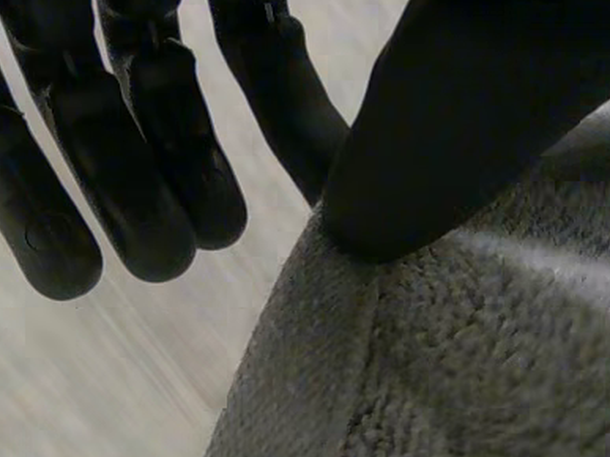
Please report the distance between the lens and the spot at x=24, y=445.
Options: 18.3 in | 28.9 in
18.3 in
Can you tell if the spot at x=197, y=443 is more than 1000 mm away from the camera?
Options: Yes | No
No
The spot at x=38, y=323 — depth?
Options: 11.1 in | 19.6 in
19.6 in
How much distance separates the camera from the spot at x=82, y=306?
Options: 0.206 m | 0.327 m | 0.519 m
0.519 m
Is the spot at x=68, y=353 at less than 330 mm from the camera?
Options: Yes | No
No
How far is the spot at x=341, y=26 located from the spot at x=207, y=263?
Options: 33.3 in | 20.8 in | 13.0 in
13.0 in
